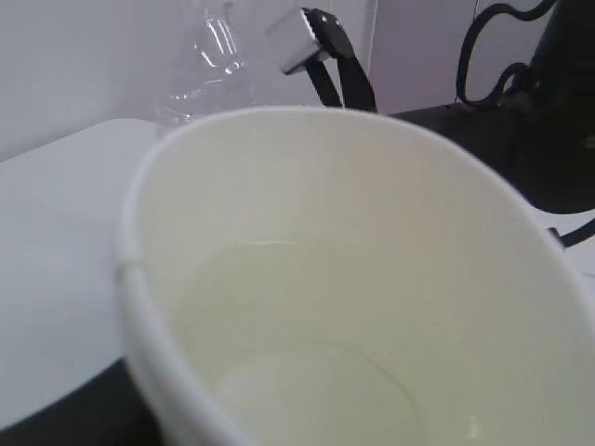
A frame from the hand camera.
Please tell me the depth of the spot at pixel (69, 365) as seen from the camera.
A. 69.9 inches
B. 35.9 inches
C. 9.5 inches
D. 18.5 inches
C.
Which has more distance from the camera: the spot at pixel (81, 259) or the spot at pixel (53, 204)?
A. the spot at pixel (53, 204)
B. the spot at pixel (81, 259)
A.
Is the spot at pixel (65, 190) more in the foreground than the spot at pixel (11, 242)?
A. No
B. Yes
A.
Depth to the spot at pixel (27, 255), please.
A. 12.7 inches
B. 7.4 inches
A.
